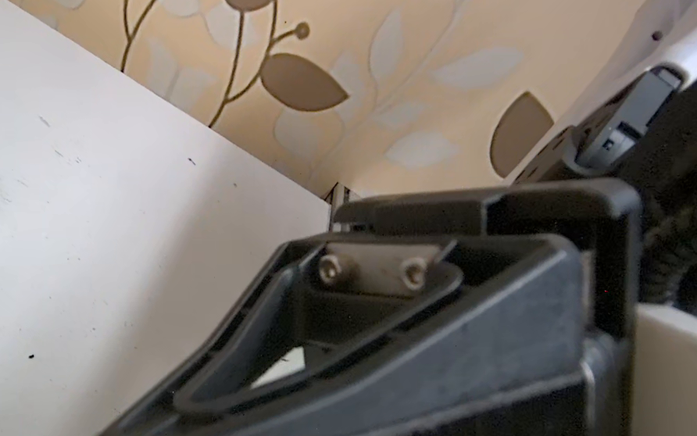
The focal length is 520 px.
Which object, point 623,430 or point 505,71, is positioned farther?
point 505,71

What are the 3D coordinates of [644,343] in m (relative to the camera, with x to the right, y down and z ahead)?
(0.055, 0.025, 0.123)

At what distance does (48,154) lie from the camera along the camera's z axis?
423 mm

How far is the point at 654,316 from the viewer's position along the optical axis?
0.12 metres

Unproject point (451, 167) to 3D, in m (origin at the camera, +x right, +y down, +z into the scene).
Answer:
(0.112, -0.052, 0.725)

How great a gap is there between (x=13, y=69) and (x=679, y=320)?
0.55 metres

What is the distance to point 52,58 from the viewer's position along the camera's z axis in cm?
53.2

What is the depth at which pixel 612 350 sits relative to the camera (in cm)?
11.7

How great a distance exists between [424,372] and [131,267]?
353 mm

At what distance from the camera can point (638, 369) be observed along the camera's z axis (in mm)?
123

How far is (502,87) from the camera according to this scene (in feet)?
2.25

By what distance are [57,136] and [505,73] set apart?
48.5 cm

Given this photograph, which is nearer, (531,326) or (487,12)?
(531,326)

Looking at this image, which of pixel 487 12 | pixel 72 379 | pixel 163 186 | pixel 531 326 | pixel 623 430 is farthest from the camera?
pixel 487 12

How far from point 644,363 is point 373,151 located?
603 mm

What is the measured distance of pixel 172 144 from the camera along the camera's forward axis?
1.819 feet

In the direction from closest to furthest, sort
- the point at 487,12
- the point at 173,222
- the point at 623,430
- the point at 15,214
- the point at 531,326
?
the point at 531,326, the point at 623,430, the point at 15,214, the point at 173,222, the point at 487,12

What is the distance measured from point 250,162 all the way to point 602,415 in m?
0.55

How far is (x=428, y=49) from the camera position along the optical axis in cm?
66.6

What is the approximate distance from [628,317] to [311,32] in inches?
23.04

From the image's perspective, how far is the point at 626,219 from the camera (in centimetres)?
11.9

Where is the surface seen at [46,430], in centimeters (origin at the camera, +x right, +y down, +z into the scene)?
(-17.2, 11.4, 25.7)

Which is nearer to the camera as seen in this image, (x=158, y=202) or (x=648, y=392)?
(x=648, y=392)
